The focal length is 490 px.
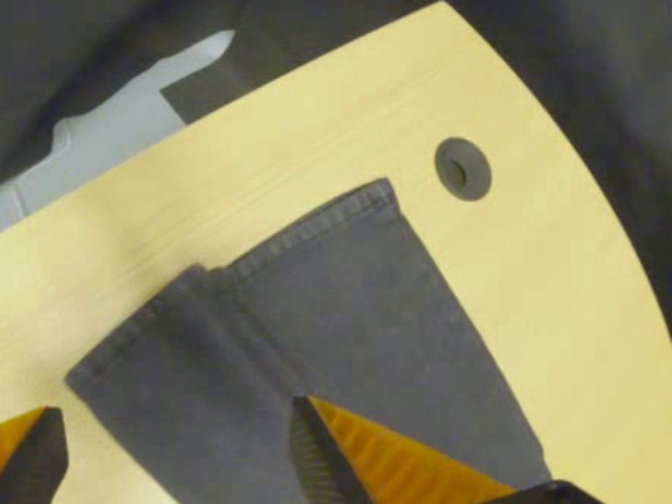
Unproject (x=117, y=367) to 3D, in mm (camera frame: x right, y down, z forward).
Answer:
(-137, 89, 286)

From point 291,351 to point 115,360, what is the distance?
0.385ft

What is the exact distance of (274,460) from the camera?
31.3cm

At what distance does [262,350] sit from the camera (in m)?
0.316

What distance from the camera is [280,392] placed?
1.041ft

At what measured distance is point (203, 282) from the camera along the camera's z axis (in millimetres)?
307

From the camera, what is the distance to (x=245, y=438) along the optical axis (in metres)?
0.306

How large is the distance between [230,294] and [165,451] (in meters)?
0.132

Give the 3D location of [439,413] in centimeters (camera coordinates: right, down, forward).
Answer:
(9.2, 14.4, 36.7)

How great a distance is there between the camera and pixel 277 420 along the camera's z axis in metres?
0.315

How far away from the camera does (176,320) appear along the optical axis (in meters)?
0.300

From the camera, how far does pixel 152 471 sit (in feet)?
0.935

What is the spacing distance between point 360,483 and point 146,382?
23.4cm

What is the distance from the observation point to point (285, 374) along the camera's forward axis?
12.59 inches

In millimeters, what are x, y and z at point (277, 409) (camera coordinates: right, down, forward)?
(-33, 122, 316)
